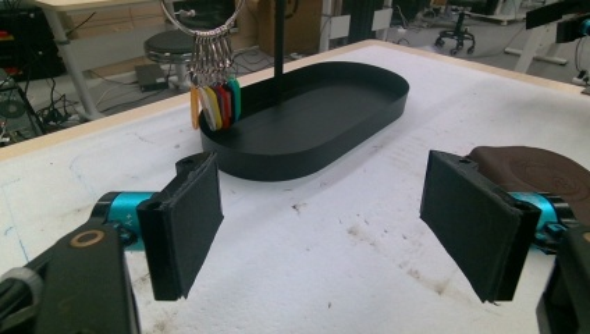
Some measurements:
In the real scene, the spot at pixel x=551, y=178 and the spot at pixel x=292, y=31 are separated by 2610 millimeters, point to point.
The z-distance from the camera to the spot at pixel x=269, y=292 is 191 millimeters.
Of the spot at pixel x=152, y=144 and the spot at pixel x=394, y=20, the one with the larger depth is the spot at pixel x=394, y=20.
